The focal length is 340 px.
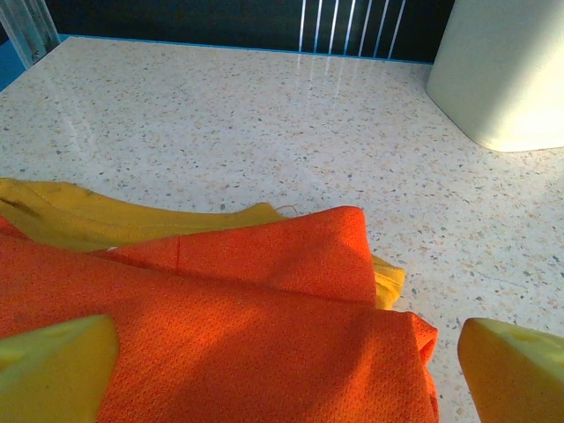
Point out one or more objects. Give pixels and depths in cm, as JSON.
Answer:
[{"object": "mustard yellow t-shirt", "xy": [88, 219], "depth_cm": 20.1}]

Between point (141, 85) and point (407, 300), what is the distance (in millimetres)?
299

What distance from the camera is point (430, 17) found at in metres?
0.386

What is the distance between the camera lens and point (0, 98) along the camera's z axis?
11.85 inches

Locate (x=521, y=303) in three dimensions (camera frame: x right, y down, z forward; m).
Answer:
(0.132, 0.051, 0.187)

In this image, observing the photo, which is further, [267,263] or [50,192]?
[50,192]

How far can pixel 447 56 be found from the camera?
1.003 feet

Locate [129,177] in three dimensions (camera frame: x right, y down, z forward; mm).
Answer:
(-107, -24, 240)

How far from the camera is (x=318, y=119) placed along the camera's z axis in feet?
0.991

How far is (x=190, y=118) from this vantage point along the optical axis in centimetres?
29.3

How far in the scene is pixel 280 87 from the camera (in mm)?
337

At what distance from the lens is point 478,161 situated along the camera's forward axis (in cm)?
27.2

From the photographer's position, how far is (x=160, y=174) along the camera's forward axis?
0.244 m

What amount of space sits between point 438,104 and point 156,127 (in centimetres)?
26.0

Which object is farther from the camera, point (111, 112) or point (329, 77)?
point (329, 77)

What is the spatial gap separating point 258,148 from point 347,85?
0.453ft

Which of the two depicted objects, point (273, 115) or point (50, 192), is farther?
point (273, 115)

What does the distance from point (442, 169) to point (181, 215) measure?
0.196m
